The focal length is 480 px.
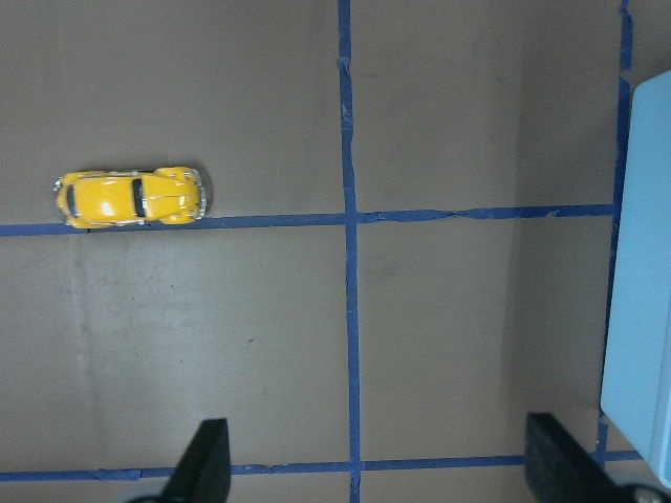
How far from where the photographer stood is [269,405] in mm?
458

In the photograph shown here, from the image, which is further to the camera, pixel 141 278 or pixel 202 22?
pixel 141 278

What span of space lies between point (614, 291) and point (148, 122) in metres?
0.437

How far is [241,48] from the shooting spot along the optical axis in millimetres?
403

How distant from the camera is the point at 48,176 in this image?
421 mm

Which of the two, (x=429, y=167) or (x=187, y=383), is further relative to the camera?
(x=187, y=383)

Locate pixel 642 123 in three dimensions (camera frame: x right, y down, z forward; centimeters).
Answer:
(24.9, -10.4, 40.0)

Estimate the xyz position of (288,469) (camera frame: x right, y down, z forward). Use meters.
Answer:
(-0.051, 0.216, 0.470)

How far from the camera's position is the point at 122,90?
409mm

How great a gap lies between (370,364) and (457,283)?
0.110m

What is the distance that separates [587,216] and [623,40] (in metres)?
0.150

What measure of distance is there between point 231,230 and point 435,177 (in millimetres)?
186

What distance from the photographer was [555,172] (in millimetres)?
424

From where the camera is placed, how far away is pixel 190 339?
44.6 centimetres

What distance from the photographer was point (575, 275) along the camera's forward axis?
17.34 inches

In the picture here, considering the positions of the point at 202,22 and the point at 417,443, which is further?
the point at 417,443

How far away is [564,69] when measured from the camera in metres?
0.410

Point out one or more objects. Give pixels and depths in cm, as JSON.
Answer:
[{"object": "car", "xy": [132, 198], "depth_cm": 39.8}]
